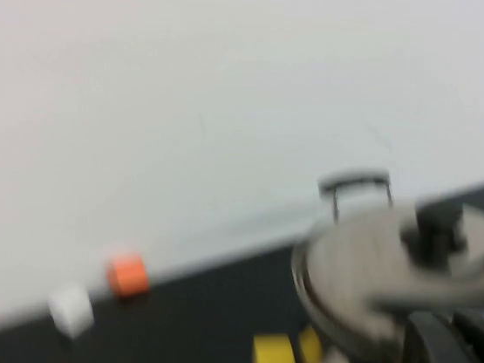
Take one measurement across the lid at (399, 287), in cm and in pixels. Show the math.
Actual size ≈ 13.5 cm
Edges: (372, 360), (431, 206)
Size in pixels = √((431 − 372)² + (360 − 206)²) = 165 px
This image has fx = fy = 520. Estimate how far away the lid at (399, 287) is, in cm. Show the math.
Depth = focal length × actual size / size in pixels = 520 × 13.5 / 165 = 42.5 cm
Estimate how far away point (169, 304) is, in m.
0.643
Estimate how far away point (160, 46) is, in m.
0.559
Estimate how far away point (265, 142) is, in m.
0.668
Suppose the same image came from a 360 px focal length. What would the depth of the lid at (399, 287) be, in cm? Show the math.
Depth = focal length × actual size / size in pixels = 360 × 13.5 / 165 = 29.5 cm
